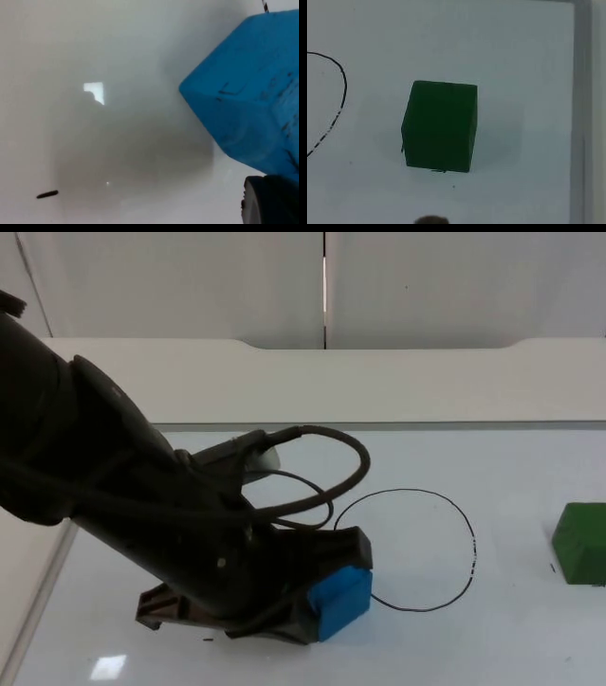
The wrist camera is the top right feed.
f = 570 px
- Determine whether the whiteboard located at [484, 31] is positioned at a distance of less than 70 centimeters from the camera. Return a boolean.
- true
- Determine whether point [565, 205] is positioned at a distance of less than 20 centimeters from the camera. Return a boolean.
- false
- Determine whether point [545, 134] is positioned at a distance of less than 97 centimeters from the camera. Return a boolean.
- true
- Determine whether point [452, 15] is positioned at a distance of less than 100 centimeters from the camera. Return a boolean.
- true
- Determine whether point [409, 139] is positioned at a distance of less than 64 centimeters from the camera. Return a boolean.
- true
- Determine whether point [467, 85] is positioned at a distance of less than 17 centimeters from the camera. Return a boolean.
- false
